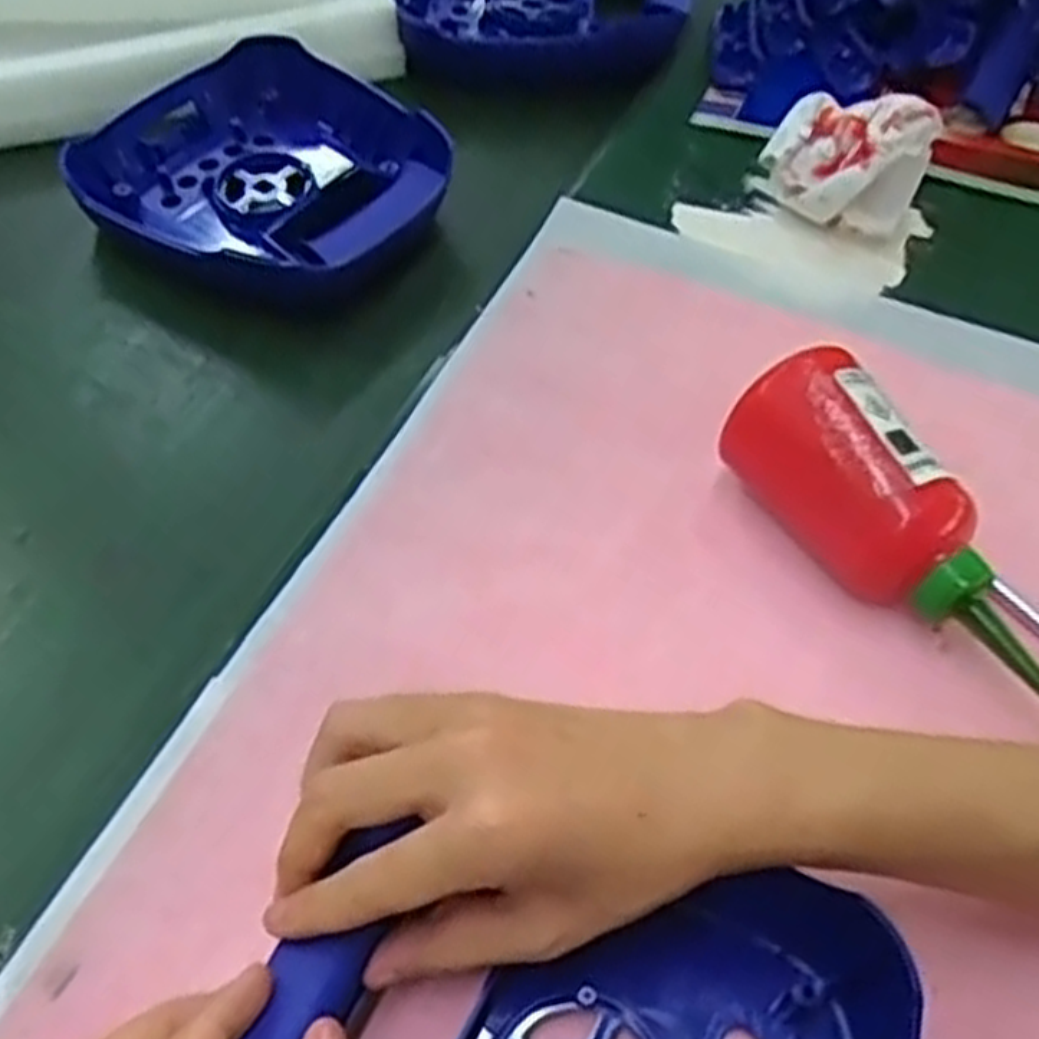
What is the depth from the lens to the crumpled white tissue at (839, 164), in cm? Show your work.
Opposite edges: (758, 157), (930, 157)
Actual size across the line of sight ≈ 8.7 cm
Size in pixels = 930 − 758 = 172 px
Focal length ≈ 1100 px
Distance = focal length × actual size ÷ size in pixels = 1100 × 8.7 ÷ 172 = 55.6 cm
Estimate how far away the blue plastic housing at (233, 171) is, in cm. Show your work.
Opposite edges: (139, 101), (409, 251)
Actual size across the line of sight ≈ 16.5 cm
Size in pixels = √((409 − 139)² + (251 − 101)²) = 309 px
Distance = focal length × actual size ÷ size in pixels = 1100 × 16.5 ÷ 309 = 58.7 cm
